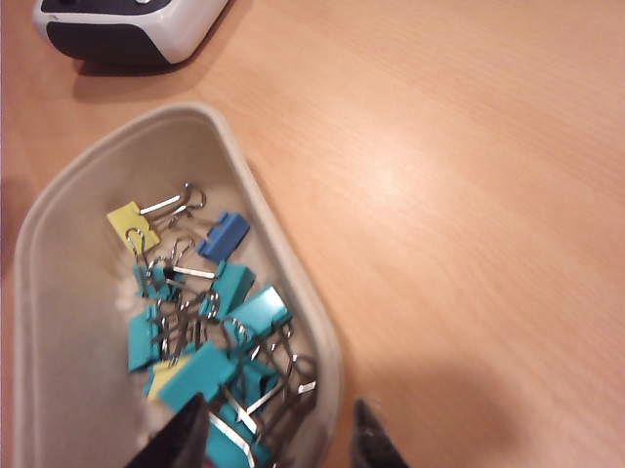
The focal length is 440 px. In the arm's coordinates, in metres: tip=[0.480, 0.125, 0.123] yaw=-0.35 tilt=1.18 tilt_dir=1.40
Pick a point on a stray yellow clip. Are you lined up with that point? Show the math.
Stray yellow clip: pixel (124, 218)
Going straight down, the gripper lands at: (383, 456)
Error right in the image ≈ -0.127 m
Error up in the image ≈ 0.114 m
Image right, in the arm's axes = (cos(yaw), sin(yaw)) = (cos(-0.35), sin(-0.35)) = (0.939, -0.343)
Image up, in the arm's axes = (-sin(yaw), cos(yaw)) = (0.343, 0.939)
Move = error right * image right + error up * image up = -0.127 * (0.939, -0.343) + 0.114 * (0.343, 0.939) = (-0.080, 0.151) m
New position = tip + move = (0.480, 0.125) + (-0.080, 0.151) = (0.400, 0.276) m
Distance to move = sqrt((-0.080)^2 + 0.151^2) = 0.171 m
Lined up (within 0.02 m)? 0.171 >= 0.02, so no
